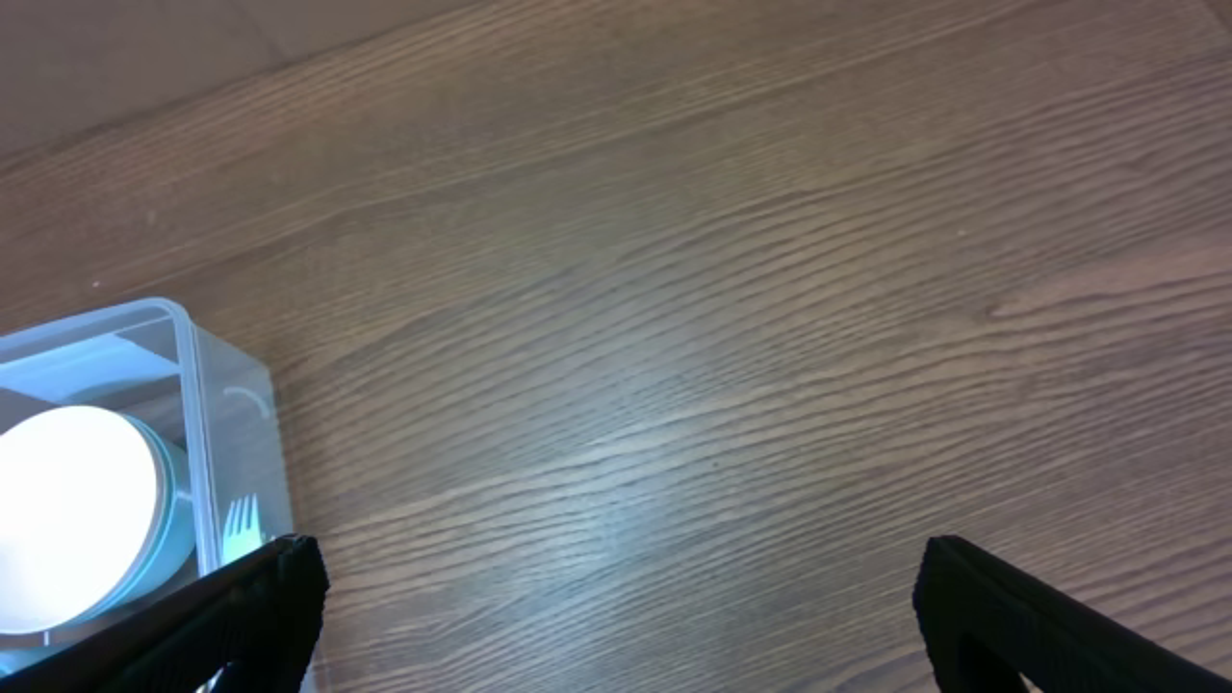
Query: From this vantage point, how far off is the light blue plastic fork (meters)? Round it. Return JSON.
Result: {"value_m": 0.33}
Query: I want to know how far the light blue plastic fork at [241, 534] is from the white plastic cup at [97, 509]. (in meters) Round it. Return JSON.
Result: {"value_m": 0.09}
